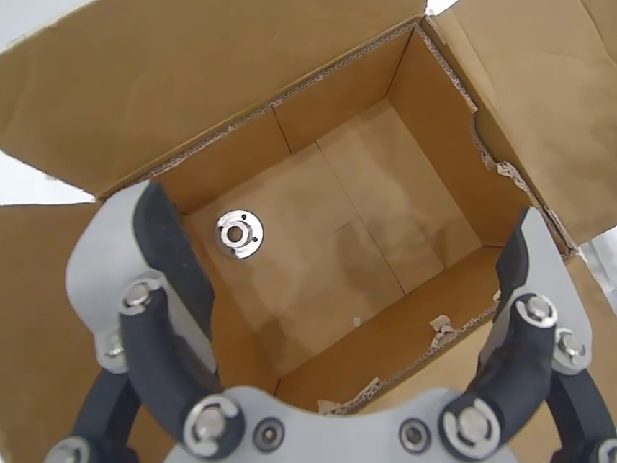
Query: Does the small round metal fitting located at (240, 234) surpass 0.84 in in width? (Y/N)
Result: Y
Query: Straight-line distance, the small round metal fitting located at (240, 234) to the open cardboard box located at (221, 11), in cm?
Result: That's roughly 27.2 cm.
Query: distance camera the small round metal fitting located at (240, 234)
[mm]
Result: Approximately 413 mm.
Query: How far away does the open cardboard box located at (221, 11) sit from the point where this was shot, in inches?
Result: I'd estimate 7.7 in.
